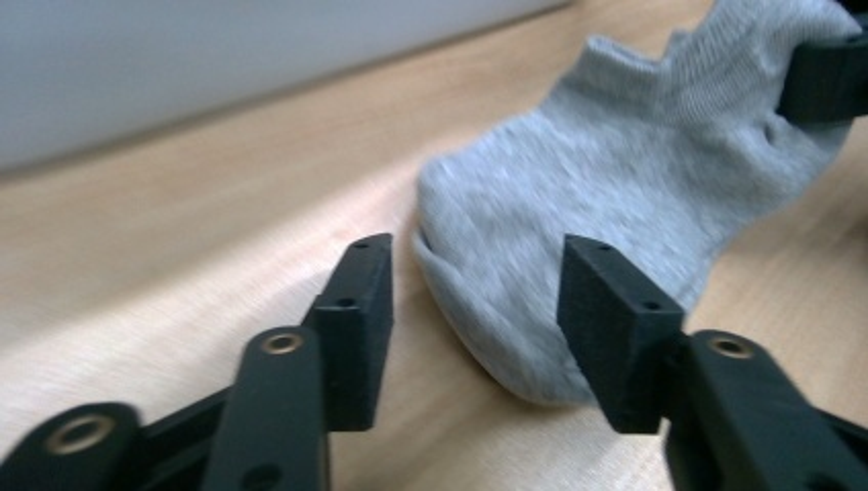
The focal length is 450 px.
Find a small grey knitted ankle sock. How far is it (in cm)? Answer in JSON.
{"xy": [623, 172], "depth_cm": 14.2}
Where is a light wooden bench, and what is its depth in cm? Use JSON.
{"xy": [207, 234], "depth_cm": 11.2}
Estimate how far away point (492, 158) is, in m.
0.139
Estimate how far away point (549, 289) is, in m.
0.104
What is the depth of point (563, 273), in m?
0.092
